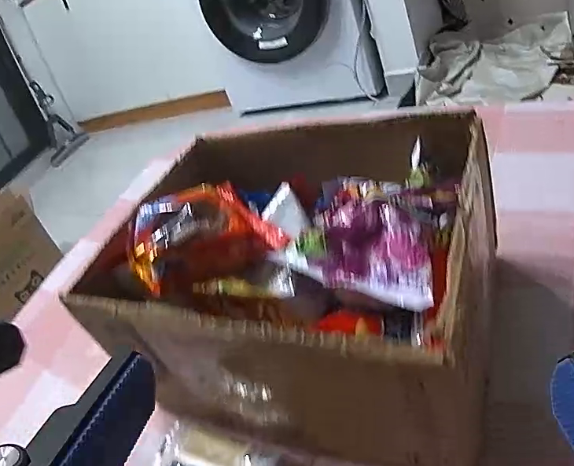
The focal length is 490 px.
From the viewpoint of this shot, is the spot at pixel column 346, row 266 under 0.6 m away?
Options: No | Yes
Yes
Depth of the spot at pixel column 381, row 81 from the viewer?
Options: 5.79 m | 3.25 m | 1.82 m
1.82 m
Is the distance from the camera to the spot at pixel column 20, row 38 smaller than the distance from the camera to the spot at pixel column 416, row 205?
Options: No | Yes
No
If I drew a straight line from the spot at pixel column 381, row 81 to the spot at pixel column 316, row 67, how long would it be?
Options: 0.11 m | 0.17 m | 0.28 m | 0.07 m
0.28 m
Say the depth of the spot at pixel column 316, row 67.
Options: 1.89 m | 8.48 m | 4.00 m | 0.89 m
1.89 m
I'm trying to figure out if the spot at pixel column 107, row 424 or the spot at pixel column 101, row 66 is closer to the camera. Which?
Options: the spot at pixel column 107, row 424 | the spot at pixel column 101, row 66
the spot at pixel column 107, row 424
